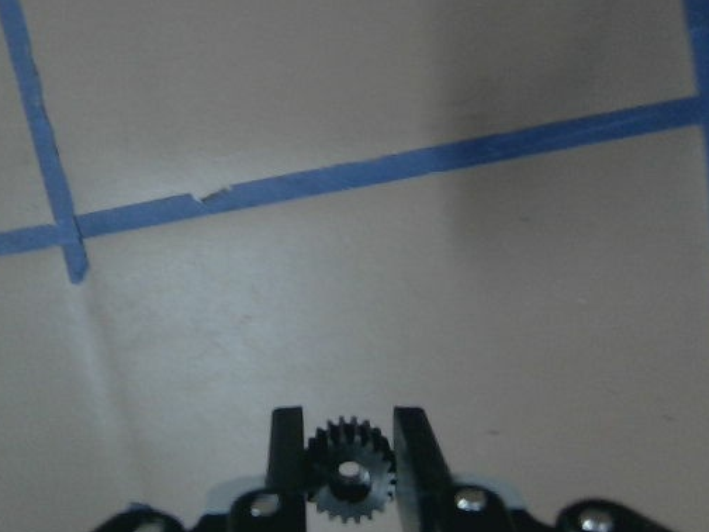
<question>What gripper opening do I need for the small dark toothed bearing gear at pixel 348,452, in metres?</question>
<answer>0.017 metres</answer>
